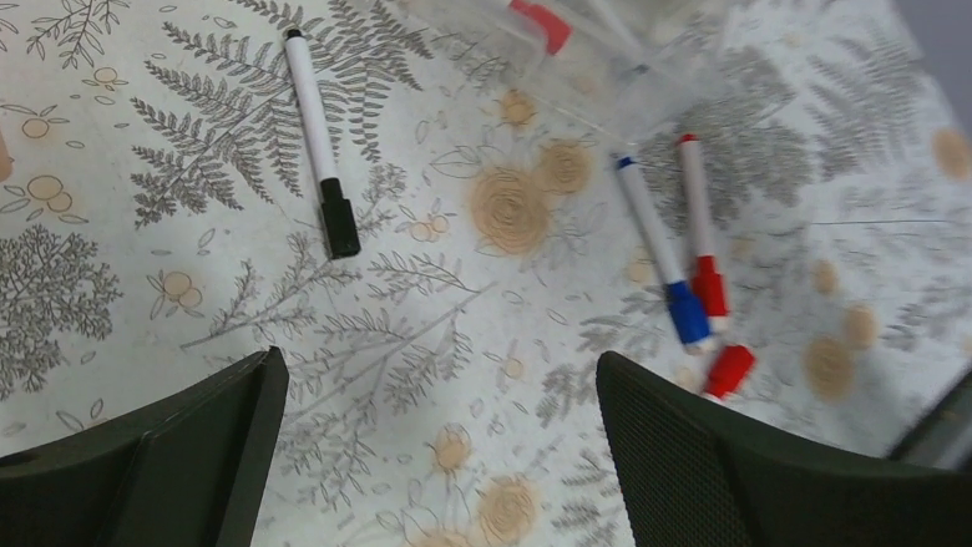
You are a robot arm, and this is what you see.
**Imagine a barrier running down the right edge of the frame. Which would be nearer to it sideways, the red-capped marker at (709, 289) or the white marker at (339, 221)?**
The red-capped marker

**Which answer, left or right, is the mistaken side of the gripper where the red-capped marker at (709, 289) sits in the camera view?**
Left

